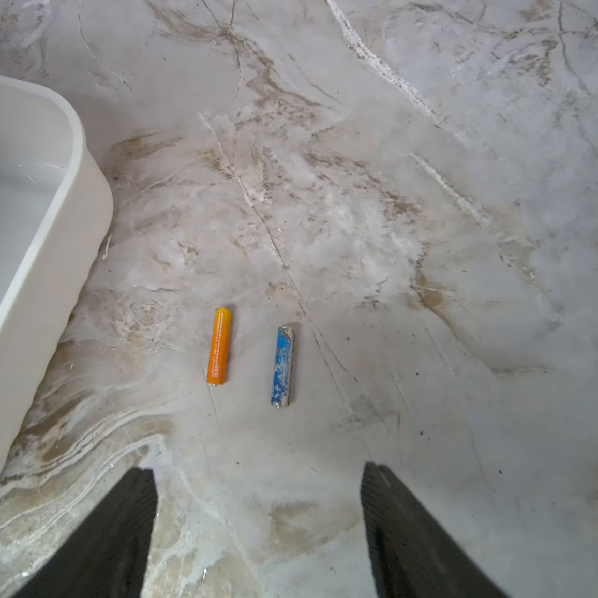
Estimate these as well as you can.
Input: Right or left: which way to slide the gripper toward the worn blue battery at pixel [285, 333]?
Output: The answer is right.
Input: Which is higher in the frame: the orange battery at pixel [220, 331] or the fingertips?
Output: In the frame, the orange battery at pixel [220, 331] appears higher than the fingertips.
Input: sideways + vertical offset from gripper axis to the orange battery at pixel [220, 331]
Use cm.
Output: It's 2.5 centimetres to the left and 3.0 centimetres down.
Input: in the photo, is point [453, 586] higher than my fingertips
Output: No.
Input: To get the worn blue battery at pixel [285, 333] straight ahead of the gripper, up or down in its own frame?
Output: Go down.
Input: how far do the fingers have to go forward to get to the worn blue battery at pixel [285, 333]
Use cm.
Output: Something like 11.1 centimetres.
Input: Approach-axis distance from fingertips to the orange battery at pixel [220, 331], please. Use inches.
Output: 4.5 inches ahead.
